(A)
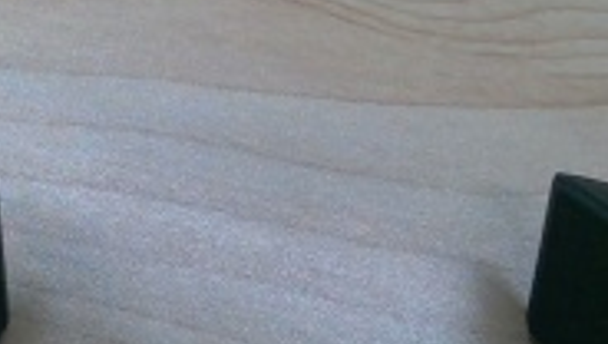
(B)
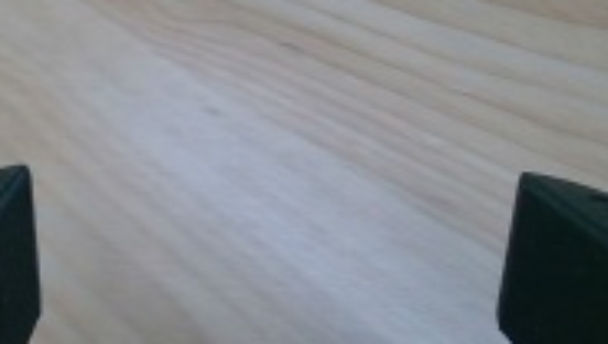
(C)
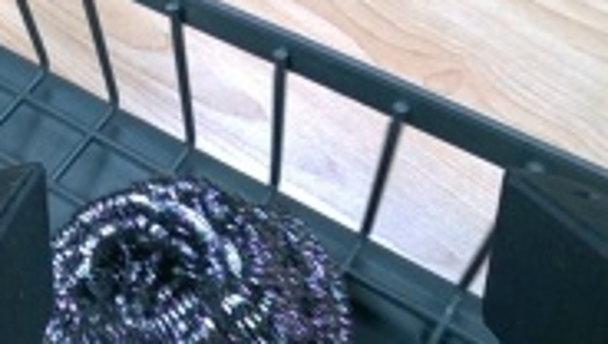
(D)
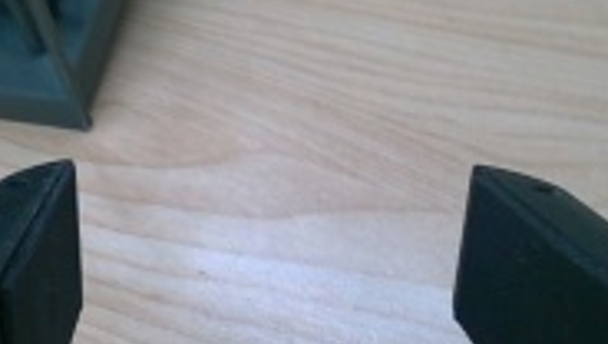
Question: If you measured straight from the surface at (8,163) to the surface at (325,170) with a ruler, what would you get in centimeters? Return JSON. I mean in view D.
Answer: {"value_cm": 10}

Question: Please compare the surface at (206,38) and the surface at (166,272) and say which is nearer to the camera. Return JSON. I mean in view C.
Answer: {"value": "surface at (166,272)"}

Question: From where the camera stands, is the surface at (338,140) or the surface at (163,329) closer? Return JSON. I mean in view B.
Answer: {"value": "surface at (163,329)"}

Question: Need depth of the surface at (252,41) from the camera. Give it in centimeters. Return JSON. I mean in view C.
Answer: {"value_cm": 15}

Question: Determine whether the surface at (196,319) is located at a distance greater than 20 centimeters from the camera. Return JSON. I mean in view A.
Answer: {"value": false}

